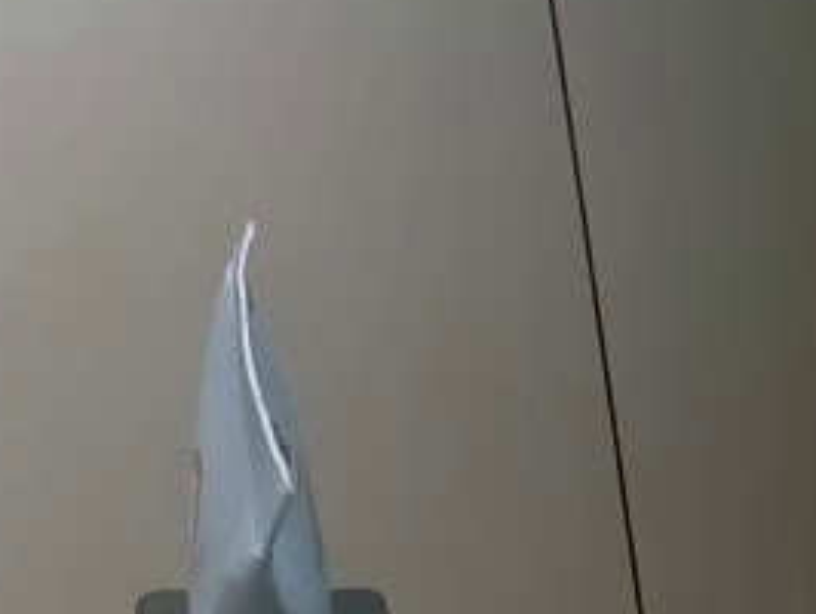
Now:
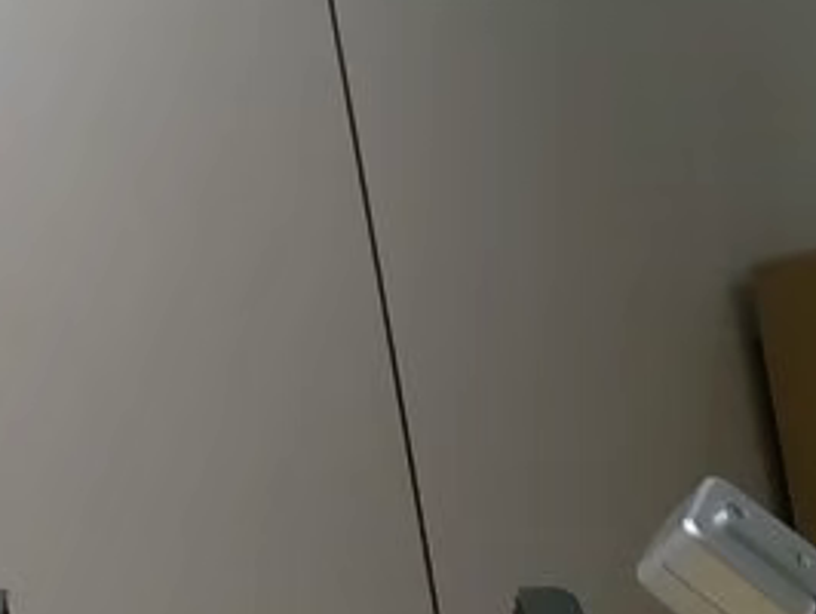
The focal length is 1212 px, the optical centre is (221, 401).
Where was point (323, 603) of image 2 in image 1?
[521, 547]
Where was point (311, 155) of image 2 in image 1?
[520, 102]
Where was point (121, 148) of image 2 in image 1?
[339, 96]
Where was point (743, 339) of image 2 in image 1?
out of view
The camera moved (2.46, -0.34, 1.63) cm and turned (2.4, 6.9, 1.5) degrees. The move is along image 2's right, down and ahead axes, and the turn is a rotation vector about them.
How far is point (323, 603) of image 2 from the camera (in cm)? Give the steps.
Same point in image 1: (521, 547)
Lens distortion: small
With the camera's turn undone = (521, 547) rotated by (-2.4, -6.9, -1.5) degrees = (375, 589)
Parallax in x = 375 - 323 = 52 px
Pixels from centre = 375 - 221 = 154 px
Depth = (focal length * move right - pixels from centre * move ahead) / parallax = (1212 * 2.46 - 154 * 1.63) / 52 = (2981.52 - 251.02) / 52 = 2730.5 / 52 = 52.5 cm
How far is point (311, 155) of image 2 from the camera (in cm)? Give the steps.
Same point in image 1: (520, 102)
Lens distortion: small
With the camera's turn undone = (520, 102) rotated by (-2.4, -6.9, -1.5) degrees = (360, 156)
Parallax in x = 360 - 311 = 49 px
Pixels from centre = 360 - 221 = 139 px
Depth = (focal length * move right - pixels from centre * move ahead) / parallax = (1212 * 2.46 - 139 * 1.63) / 49 = (2981.52 - 226.57) / 49 = 2754.95 / 49 = 56.2 cm
